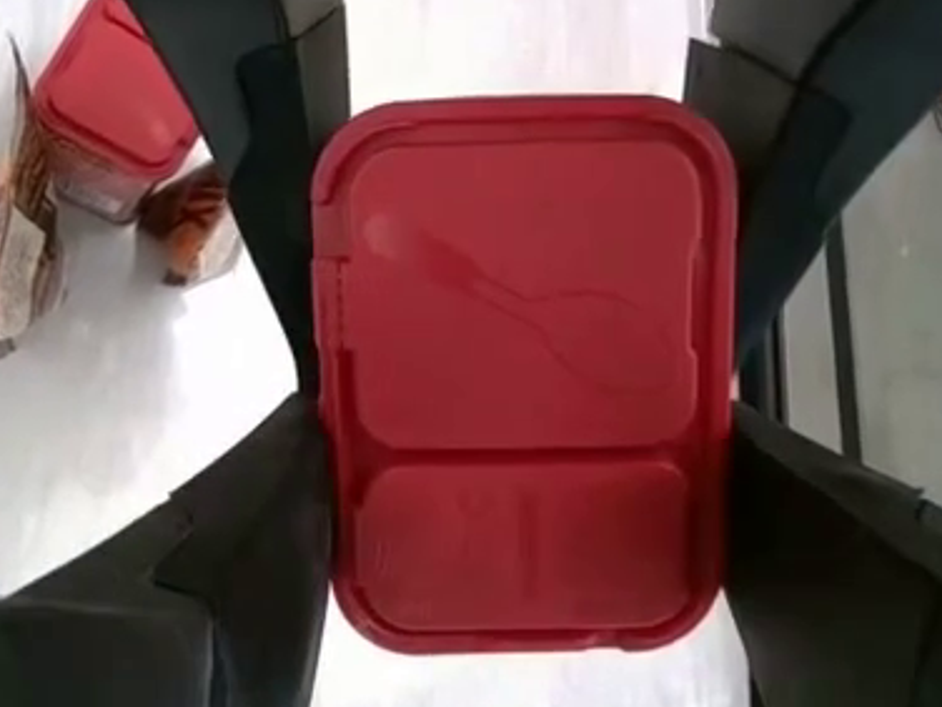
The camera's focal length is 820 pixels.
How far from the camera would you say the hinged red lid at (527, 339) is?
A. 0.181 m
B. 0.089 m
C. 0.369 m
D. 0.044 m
B
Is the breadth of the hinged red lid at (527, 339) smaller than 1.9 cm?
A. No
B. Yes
A
